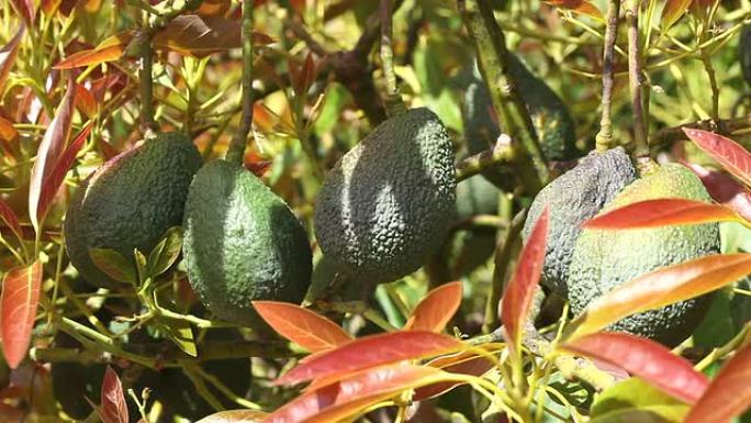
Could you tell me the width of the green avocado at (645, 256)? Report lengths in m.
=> Probably around 0.075 m.
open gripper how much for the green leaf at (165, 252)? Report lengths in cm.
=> Close to 1.5 cm.
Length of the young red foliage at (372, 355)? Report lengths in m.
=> Probably 0.084 m.
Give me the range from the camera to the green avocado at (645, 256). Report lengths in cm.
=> Maybe 88.4 cm.
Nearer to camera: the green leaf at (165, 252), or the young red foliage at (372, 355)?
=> The young red foliage is the nearer one.
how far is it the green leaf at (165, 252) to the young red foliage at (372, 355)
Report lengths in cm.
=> Around 27.6 cm, point to point.
